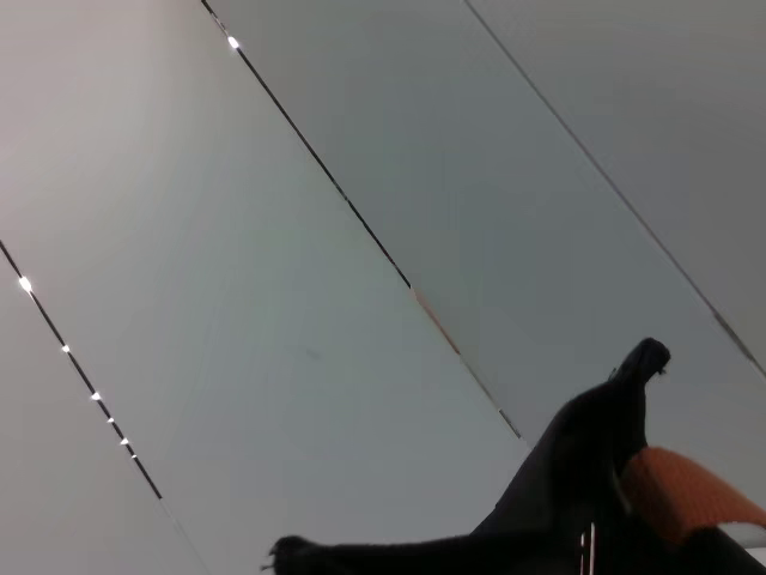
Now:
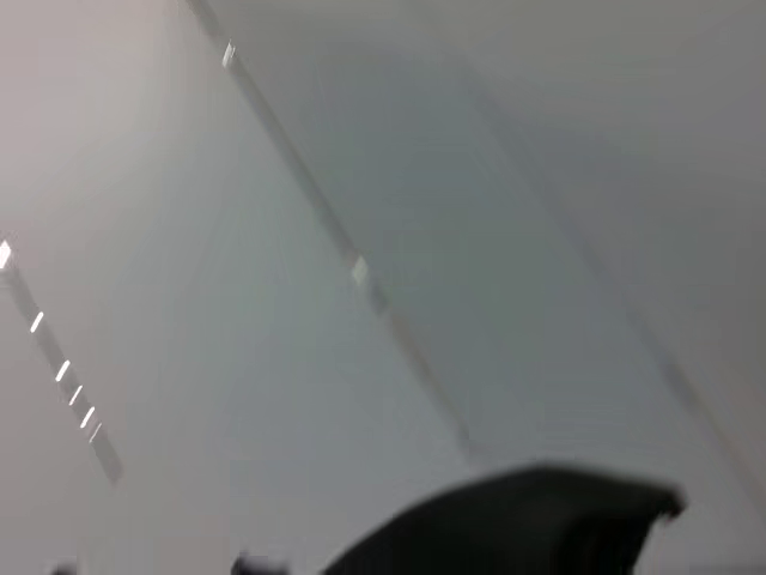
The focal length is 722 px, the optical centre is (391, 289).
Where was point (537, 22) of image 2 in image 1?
out of view
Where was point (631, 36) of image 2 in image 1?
out of view
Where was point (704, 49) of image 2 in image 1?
out of view
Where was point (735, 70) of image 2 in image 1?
out of view
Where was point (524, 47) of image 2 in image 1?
out of view
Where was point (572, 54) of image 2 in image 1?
out of view
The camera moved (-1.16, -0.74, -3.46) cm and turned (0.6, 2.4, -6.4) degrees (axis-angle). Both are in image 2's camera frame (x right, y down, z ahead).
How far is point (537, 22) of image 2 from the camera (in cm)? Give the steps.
Same point in image 1: out of view, so can't triangulate
Depth: about 55.0 cm
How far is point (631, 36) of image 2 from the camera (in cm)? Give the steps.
Same point in image 1: out of view, so can't triangulate
Depth: about 52.4 cm
